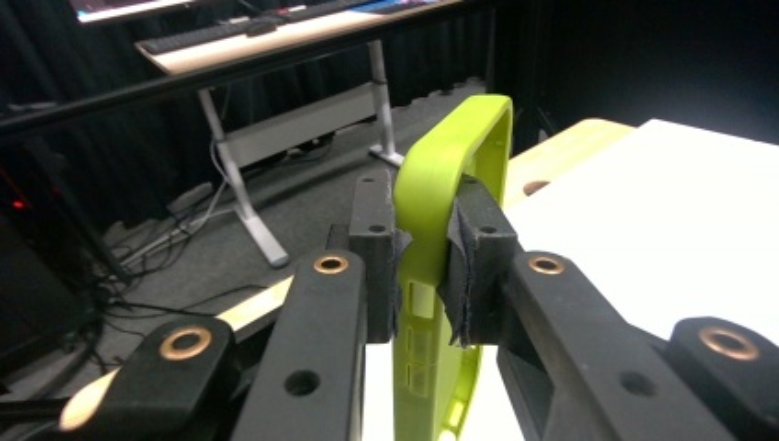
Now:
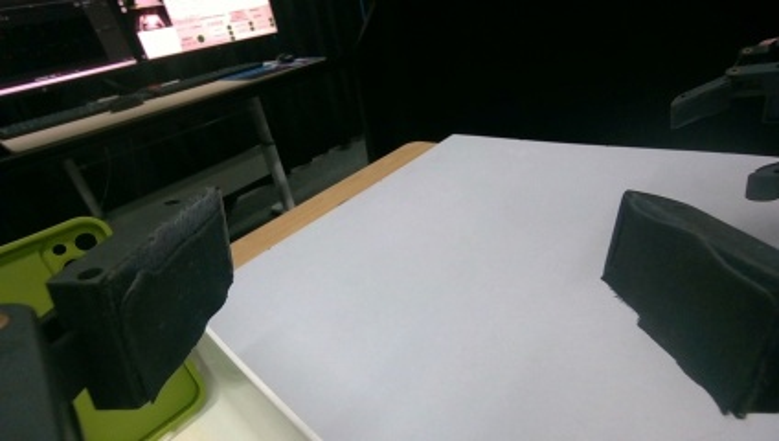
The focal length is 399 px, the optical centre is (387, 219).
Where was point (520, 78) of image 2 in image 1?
[705, 47]
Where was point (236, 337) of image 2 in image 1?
hidden
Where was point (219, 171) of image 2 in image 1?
[329, 106]
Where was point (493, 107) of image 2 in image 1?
[653, 77]
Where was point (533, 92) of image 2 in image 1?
[718, 67]
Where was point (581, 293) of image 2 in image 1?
out of view
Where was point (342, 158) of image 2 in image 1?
[444, 105]
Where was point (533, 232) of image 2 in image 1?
out of view
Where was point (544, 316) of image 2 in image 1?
out of view
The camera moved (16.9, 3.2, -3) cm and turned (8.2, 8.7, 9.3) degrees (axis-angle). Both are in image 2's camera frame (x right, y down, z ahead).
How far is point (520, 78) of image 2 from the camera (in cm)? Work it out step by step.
Same point in image 1: (705, 47)
Lens distortion: small
Without the rotation = (705, 47) rotated by (-8.2, -8.7, -9.3) degrees = (581, 86)
Parallax in x = 581 - 520 = 61 px
Pixels from centre = 581 - 387 = 194 px
Depth = (focal length * move right - pixels from centre * move ahead) / parallax = (399 * 16.9 - 194 * (-3)) / 61 = (6743.1 - (-582)) / 61 = 7325.1 / 61 = 120.1 cm
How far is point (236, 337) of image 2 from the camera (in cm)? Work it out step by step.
Same point in image 1: hidden, so can't triangulate
Estimated depth: about 34.4 cm
